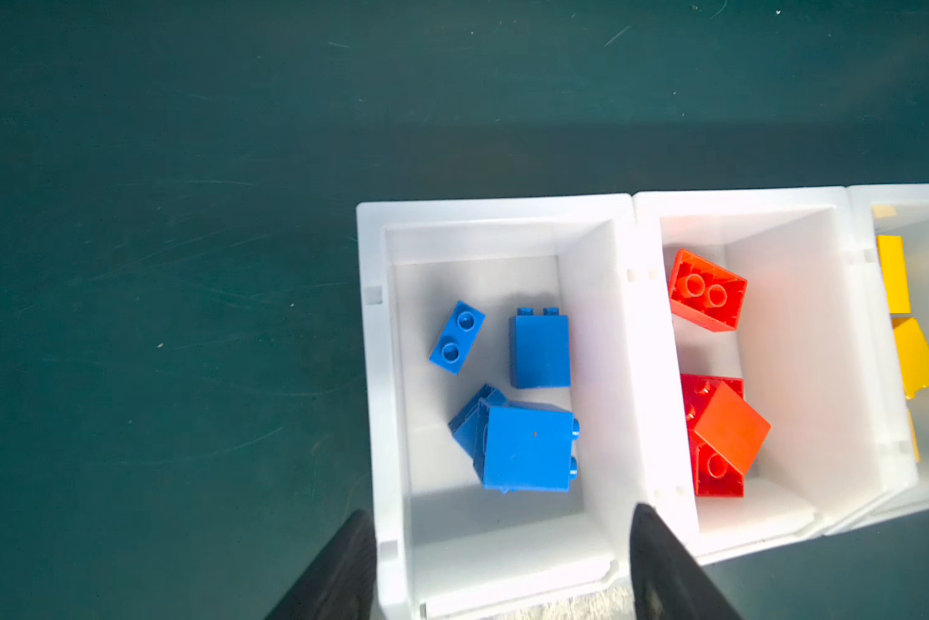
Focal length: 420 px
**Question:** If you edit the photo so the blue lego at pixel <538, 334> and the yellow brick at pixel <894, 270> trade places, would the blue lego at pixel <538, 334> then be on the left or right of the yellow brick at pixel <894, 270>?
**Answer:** right

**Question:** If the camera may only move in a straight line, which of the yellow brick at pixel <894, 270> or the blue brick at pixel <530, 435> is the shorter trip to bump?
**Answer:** the blue brick

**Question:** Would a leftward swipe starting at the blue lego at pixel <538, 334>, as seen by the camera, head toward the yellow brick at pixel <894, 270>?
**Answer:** no

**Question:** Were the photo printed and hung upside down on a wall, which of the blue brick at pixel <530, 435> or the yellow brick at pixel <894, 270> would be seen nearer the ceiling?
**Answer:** the blue brick

